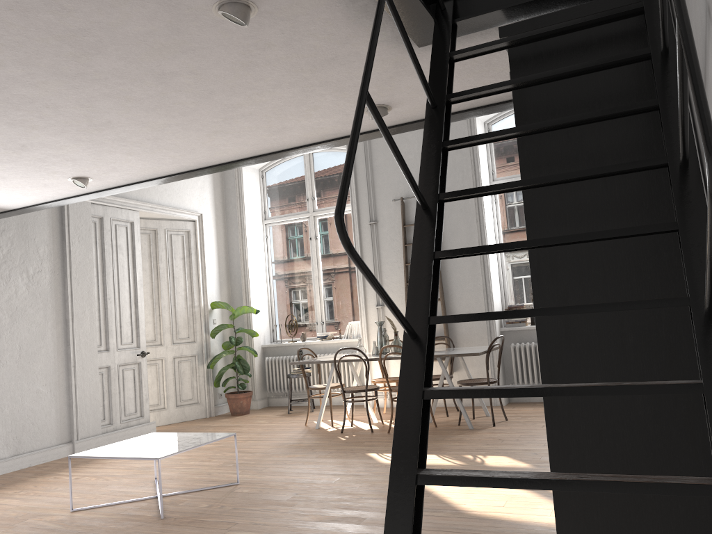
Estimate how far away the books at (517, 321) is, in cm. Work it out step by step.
Endpoints: (505, 322), (527, 320)
Actual span ~ 28.9 cm
Span in pixels = sqrt((527 - 505)**2 + (322 - 320)**2) = 22 px
Focal length ~ 620 px
Distance = focal length * actual span / span in pixels = 620 * 28.9 / 22 = 814.5 cm
